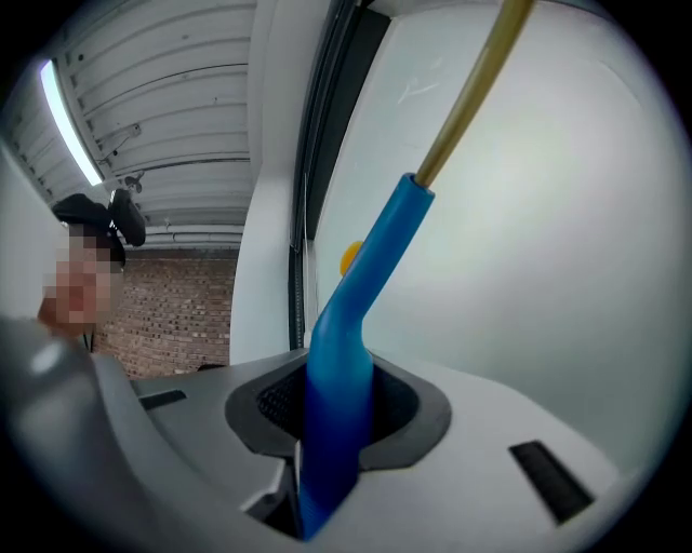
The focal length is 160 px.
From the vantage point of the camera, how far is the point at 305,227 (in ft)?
2.009

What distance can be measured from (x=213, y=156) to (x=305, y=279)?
1.469 meters

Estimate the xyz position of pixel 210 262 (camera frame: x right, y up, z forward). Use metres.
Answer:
(-1.574, 0.111, 1.589)

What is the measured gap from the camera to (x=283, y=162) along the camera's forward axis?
1000mm

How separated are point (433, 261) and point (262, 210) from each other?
3.035ft

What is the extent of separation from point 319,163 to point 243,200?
1.631 m

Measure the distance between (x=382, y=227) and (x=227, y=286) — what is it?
201.3cm

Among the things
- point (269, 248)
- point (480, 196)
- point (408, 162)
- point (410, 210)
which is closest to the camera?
point (410, 210)

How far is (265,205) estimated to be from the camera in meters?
0.828

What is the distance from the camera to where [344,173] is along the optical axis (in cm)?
35.0

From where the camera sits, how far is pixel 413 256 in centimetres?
16.0

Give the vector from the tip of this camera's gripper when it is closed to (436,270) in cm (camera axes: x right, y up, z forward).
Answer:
(8.6, 5.5, 2.5)

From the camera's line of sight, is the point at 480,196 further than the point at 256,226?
No

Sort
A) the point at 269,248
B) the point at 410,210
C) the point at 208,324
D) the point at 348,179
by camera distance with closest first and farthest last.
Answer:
the point at 410,210 < the point at 348,179 < the point at 269,248 < the point at 208,324

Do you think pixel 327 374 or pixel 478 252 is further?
pixel 478 252

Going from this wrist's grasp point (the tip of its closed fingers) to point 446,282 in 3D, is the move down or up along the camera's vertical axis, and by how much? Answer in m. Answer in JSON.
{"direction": "up", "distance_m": 0.045}

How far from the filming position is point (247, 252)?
0.701 metres

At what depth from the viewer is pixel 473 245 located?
0.098m

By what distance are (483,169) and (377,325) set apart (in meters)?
0.213

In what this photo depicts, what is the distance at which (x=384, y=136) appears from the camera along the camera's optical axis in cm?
19.6

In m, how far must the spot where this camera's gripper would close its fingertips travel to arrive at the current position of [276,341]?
0.604

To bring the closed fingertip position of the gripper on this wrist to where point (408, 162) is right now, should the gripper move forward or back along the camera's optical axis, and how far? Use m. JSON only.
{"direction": "forward", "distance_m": 0.052}

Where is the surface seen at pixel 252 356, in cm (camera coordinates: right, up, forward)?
(-36.3, -33.0, 54.8)

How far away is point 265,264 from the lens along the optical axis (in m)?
0.707

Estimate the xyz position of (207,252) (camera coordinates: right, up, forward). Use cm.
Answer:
(-166.0, 24.4, 161.4)

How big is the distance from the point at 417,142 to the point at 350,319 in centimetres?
18.9

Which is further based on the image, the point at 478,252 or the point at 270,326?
the point at 270,326
